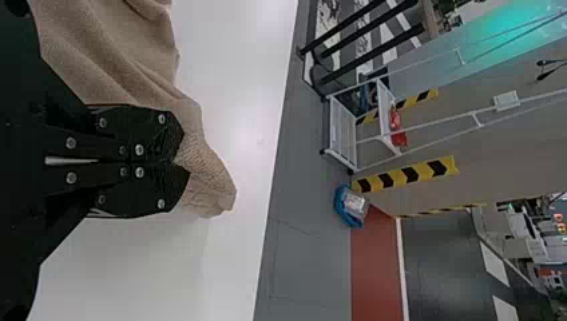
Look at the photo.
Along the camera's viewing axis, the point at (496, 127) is 1826 mm out.
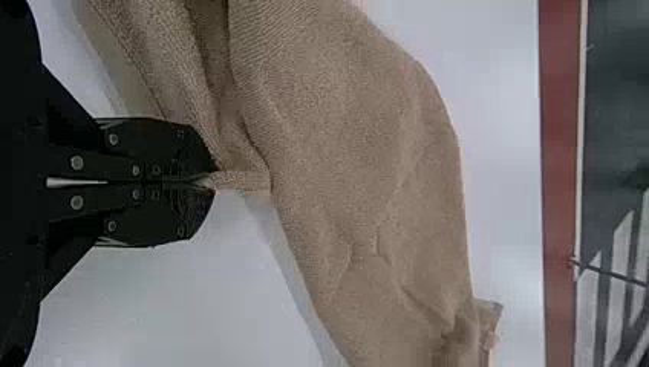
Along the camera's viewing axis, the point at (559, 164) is 2502 mm out.
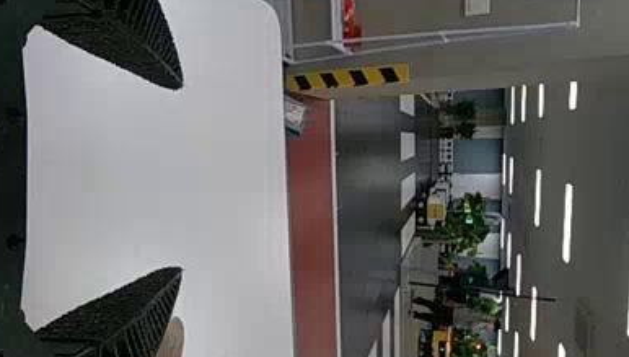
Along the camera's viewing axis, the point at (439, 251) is 9436 mm out.
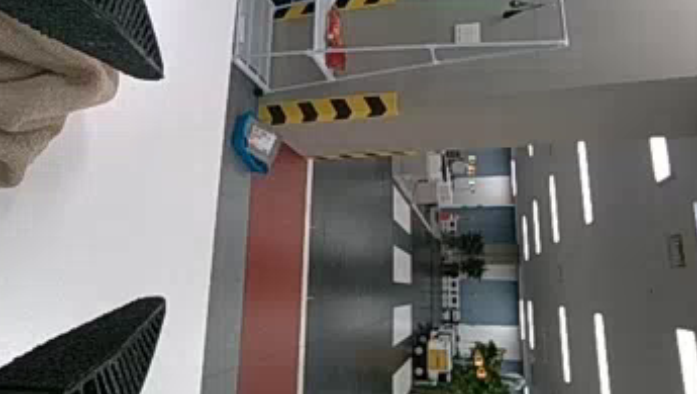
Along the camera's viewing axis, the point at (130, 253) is 452 mm out.
